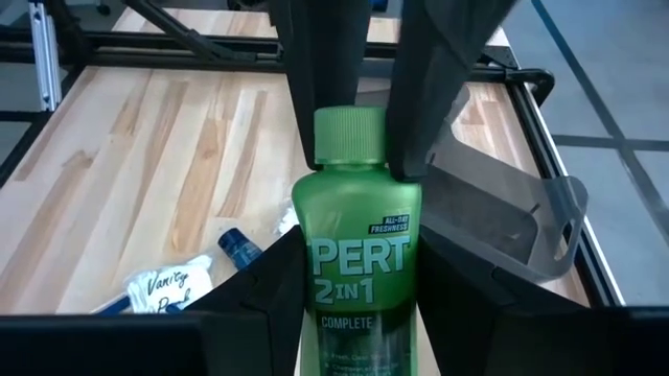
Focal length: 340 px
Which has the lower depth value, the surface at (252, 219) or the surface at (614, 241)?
The surface at (252, 219).
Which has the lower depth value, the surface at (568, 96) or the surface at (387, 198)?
The surface at (387, 198).
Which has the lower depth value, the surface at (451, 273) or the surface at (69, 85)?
The surface at (451, 273).
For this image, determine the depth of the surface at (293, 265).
7.9 centimetres.
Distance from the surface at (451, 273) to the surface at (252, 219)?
37.4 centimetres.
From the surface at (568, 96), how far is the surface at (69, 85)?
220.2 centimetres.
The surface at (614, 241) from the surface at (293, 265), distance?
173.6 centimetres.
